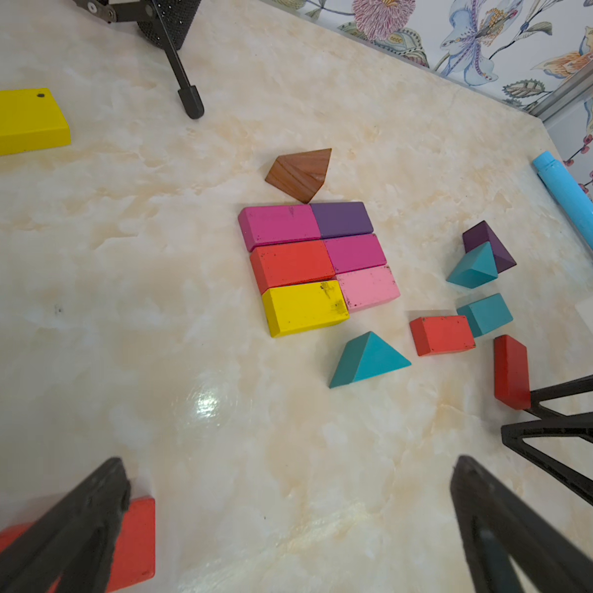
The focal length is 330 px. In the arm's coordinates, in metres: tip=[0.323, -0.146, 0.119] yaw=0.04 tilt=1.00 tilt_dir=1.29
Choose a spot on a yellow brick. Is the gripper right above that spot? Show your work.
Yellow brick: pixel (5, 122)
Spot straight below the gripper: (204, 470)
Offset right in the image ≈ -0.135 m
Offset up in the image ≈ 0.167 m
Image right, in the arm's axes = (cos(yaw), sin(yaw)) = (cos(0.04), sin(0.04)) = (0.999, 0.040)
Image up, in the arm's axes = (-sin(yaw), cos(yaw)) = (-0.040, 0.999)
Move = offset right × image right + offset up × image up = -0.135 × (0.999, 0.040) + 0.167 × (-0.040, 0.999) = (-0.142, 0.161) m
Target = tip + move = (0.323, -0.146) + (-0.142, 0.161) = (0.181, 0.015) m
Distance to move = √((-0.142)² + 0.161²) = 0.215 m
Lined up (within 0.02 m)? 0.215 ≥ 0.02, so no
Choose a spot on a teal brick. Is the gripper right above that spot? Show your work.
Teal brick: pixel (476, 270)
Spot straight below the gripper: (204, 470)
Offset right in the image ≈ 0.238 m
Offset up in the image ≈ 0.160 m
Image right, in the arm's axes = (cos(yaw), sin(yaw)) = (cos(0.04), sin(0.04)) = (0.999, 0.040)
Image up, in the arm's axes = (-sin(yaw), cos(yaw)) = (-0.040, 0.999)
Move = offset right × image right + offset up × image up = 0.238 × (0.999, 0.040) + 0.160 × (-0.040, 0.999) = (0.231, 0.169) m
Target = tip + move = (0.323, -0.146) + (0.231, 0.169) = (0.554, 0.023) m
Distance to move = √(0.231² + 0.169²) = 0.286 m
Lined up (within 0.02 m)? 0.286 ≥ 0.02, so no
